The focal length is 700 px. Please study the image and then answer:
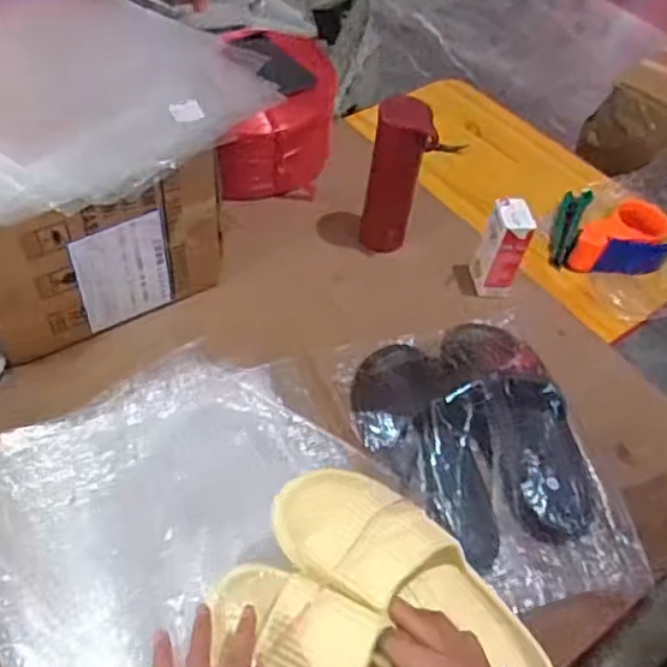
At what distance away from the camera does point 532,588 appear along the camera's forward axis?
2.345 feet

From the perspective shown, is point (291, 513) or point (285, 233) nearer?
point (291, 513)

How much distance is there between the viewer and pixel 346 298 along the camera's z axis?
0.957 meters

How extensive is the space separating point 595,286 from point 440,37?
1531 mm

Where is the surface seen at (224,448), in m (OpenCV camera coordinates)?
(-0.114, 0.120, 0.736)

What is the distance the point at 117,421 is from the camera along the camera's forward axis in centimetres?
75.5

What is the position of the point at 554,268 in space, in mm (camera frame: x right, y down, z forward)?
(306, -91, 984)

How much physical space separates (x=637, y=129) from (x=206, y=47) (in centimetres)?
105.9

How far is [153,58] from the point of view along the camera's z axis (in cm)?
78.3

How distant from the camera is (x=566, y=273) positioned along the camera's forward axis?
0.978 m

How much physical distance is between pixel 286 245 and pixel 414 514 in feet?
1.605

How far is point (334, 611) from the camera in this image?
52.8 centimetres

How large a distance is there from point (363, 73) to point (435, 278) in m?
0.505

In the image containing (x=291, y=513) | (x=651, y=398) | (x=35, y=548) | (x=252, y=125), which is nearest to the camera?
(x=291, y=513)

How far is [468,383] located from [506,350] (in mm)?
76

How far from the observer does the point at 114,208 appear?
0.720 metres

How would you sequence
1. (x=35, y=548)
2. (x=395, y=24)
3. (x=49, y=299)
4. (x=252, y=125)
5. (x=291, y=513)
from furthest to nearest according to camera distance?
1. (x=395, y=24)
2. (x=252, y=125)
3. (x=49, y=299)
4. (x=35, y=548)
5. (x=291, y=513)

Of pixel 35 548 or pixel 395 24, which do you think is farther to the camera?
pixel 395 24

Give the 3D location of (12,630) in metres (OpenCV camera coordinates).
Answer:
(-0.275, 0.254, 0.605)

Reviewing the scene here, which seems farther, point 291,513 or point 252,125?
point 252,125

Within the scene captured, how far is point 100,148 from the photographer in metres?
0.696

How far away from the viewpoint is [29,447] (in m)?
0.712

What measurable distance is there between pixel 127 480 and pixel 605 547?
0.480 m
